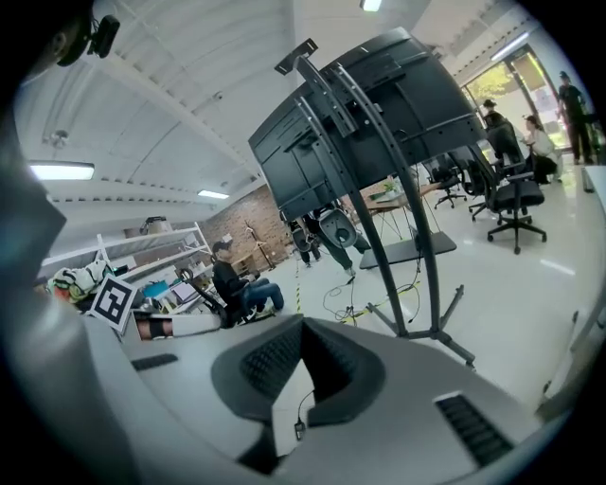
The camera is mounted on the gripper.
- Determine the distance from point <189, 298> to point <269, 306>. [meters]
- 1.129 m.
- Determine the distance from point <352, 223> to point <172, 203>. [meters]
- 4.069 m.
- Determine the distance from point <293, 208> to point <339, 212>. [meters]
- 0.806 m.
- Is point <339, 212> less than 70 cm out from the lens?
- No.
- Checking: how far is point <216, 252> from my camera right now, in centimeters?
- 154.0 cm.
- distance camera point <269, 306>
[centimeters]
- 192.7 cm.
